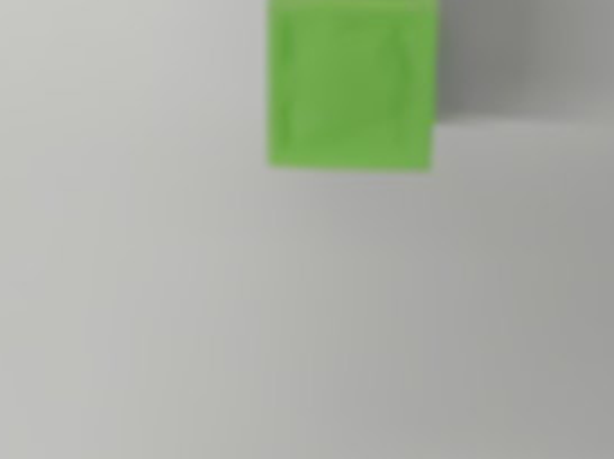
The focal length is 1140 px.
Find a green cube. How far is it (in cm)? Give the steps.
Position in the image: (349, 41)
Edge pixels: (271, 76), (435, 76)
Size in the image = 435 - 271 = 164 px
Actual size ≈ 5.2 cm
Depth = focal length * actual size / size in the image = 1140 * 5.2 / 164 = 36.1 cm
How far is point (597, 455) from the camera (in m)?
0.509
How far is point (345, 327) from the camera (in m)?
0.493
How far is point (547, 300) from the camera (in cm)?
49.0
